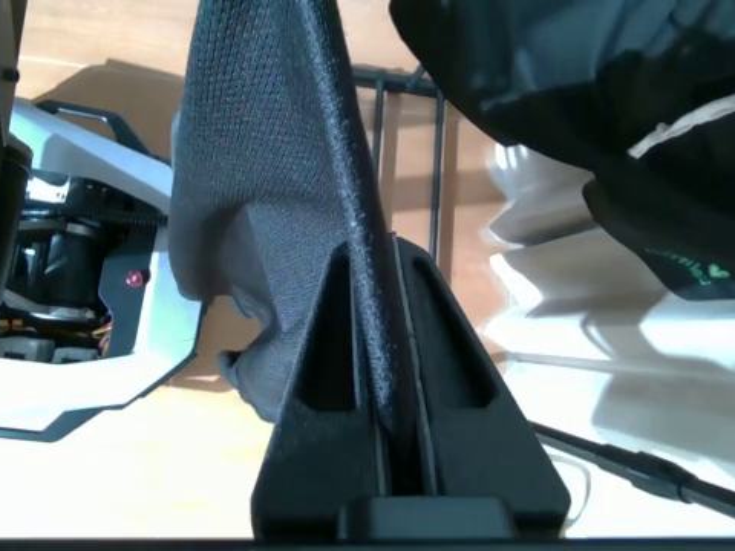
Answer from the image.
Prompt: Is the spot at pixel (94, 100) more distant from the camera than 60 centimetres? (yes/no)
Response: Yes.

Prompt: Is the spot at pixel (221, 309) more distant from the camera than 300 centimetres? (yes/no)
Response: No.

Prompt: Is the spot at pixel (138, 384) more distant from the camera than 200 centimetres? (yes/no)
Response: No.

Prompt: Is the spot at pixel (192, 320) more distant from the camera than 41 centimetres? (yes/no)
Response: Yes.

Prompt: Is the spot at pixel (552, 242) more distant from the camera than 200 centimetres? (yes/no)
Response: No.

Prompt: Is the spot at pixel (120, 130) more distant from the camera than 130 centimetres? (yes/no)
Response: No.

